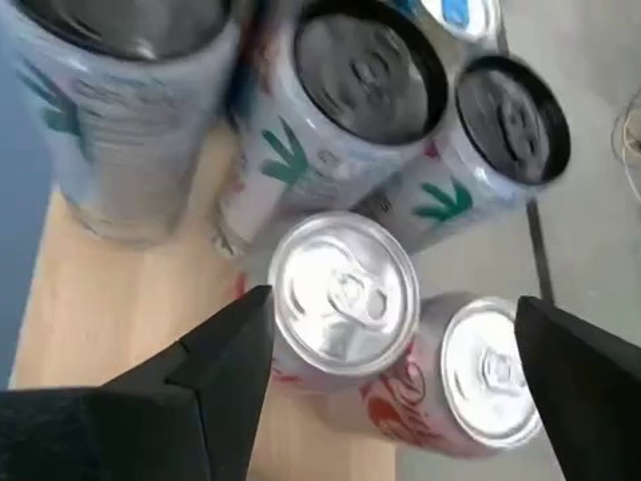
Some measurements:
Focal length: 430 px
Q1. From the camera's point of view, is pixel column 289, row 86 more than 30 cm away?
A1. no

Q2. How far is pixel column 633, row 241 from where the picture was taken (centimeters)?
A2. approximately 206.8 cm

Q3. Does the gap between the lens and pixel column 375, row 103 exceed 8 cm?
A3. yes

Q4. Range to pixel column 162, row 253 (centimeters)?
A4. approximately 24.6 cm

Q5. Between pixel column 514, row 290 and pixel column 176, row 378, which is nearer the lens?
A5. pixel column 176, row 378

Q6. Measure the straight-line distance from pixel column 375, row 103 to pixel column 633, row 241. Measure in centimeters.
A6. approximately 251.2 cm

